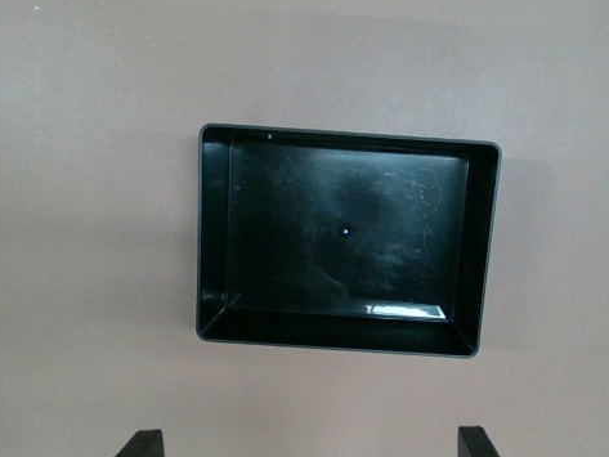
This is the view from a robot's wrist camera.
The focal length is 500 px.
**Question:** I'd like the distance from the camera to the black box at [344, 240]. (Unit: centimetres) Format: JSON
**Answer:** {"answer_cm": 64.8}

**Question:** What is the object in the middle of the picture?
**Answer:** A black plastic tray

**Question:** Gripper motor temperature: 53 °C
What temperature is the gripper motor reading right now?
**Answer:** The gripper motor is reading 53 °C.

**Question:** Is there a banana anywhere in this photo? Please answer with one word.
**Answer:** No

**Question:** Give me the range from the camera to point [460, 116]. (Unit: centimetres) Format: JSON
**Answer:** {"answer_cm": 61.4}

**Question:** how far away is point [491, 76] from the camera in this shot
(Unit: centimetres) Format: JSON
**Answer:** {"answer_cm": 60.4}

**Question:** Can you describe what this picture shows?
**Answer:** An empty black rectangular container sits on a plain pinkish-beige surface, with the dark tips of a gripper visible at the bottom edge.

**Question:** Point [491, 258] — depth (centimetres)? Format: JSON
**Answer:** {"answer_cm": 63.1}

